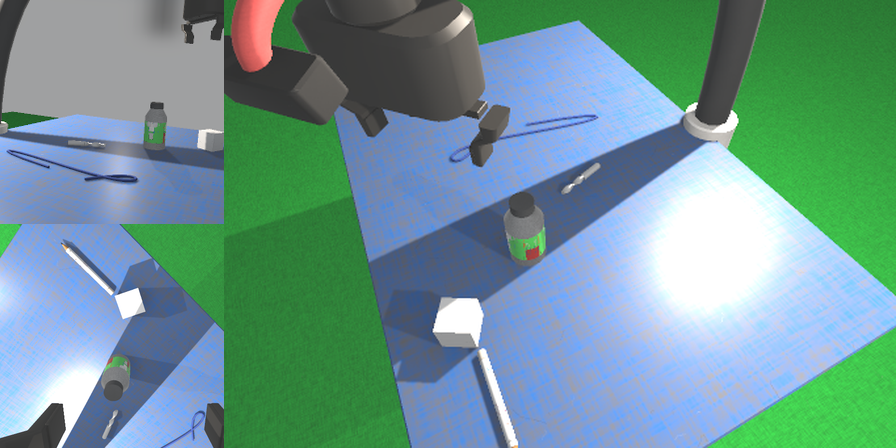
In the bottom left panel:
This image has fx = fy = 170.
Operator: Is the drill bit less than 67 centimeters from where the fingers end?
Robot: yes
Operator: Move the jaws to point at the cube: how far each way? Round it.
Robot: 1 centimeter left, 6 centimeters up
Operator: The pen: does the gripper go up or down in its camera picture to point straight at it?
Robot: up
Operator: State the lateral offset of the pen with respect to the gripper tips. Round it.
Robot: 8 centimeters left
Operator: The gripper tips — how far from the bottle? Round it.
Robot: 17 centimeters
